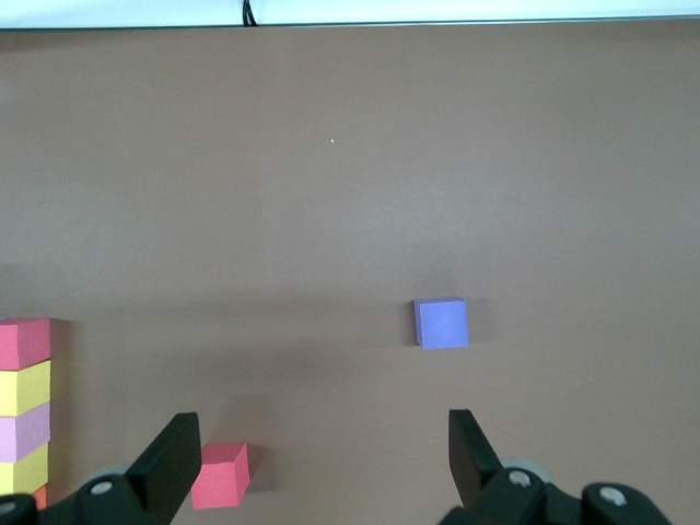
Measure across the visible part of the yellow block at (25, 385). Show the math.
Physical size ≈ 5.9 cm
Edges: (25, 369), (25, 411)
Size in pixels = 411 - 369 = 42 px
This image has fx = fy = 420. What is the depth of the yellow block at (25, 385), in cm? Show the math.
Distance from the camera = focal length · physical size / size in pixels = 420 · 5.9 / 42 = 59.0 cm
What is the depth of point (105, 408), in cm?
61.3
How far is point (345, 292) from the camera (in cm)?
60.5
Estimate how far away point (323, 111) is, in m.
0.599
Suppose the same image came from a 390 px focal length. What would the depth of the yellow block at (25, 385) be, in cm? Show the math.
Distance from the camera = focal length · physical size / size in pixels = 390 · 5.9 / 42 = 54.8 cm
